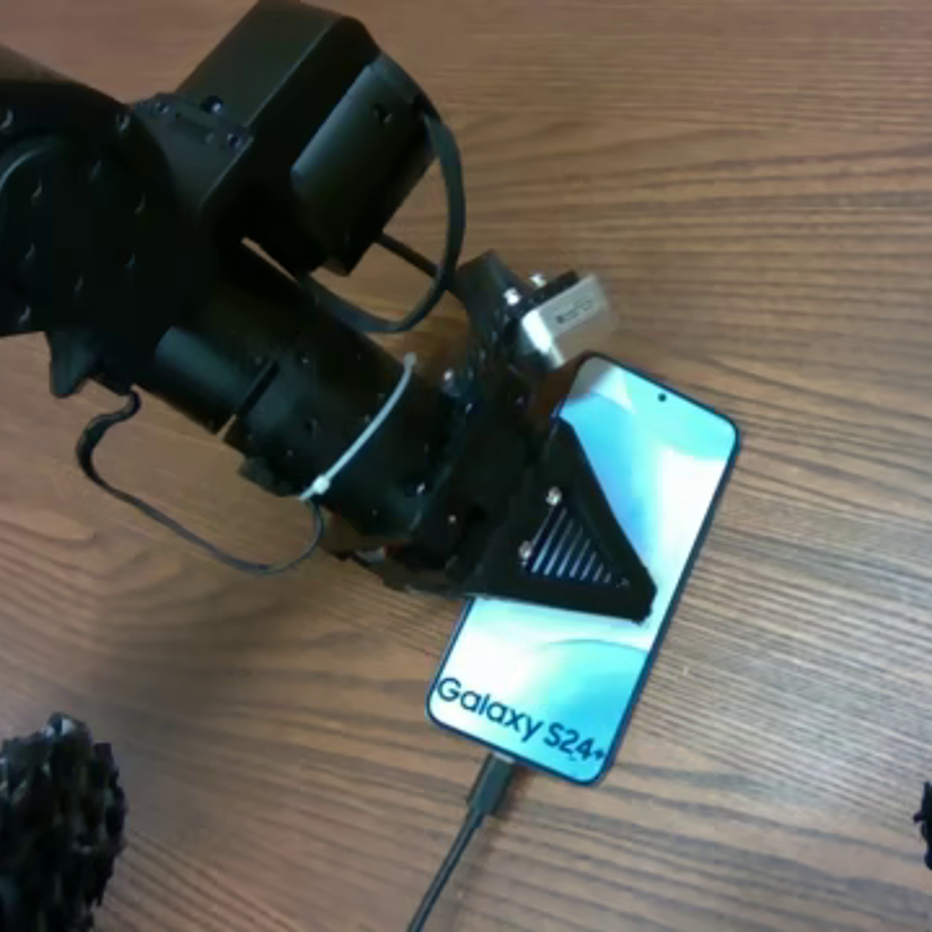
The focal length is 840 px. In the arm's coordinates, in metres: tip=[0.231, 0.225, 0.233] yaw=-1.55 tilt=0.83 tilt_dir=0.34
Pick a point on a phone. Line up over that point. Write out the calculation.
Phone: pixel (539, 682)
Where the gripper would land: (752, 769)
Gap right in the image ≈ -0.078 m
Gap up in the image ≈ 0.033 m
Image right, in the arm's axes = (cos(yaw), sin(yaw)) = (cos(-1.55), sin(-1.55)) = (0.021, -1.000)
Image up, in the arm's axes = (-sin(yaw), cos(yaw)) = (1.000, 0.021)
Move = gap right × image right + gap up × image up = -0.078 × (0.021, -1.000) + 0.033 × (1.000, 0.021) = (0.031, 0.079) m
Goal = tip + move = (0.231, 0.225) + (0.031, 0.079) = (0.262, 0.304) m
Distance to move = √(0.031² + 0.079²) = 0.085 m
Already lined up (within 0.02 m)? 0.085 ≥ 0.02, so no
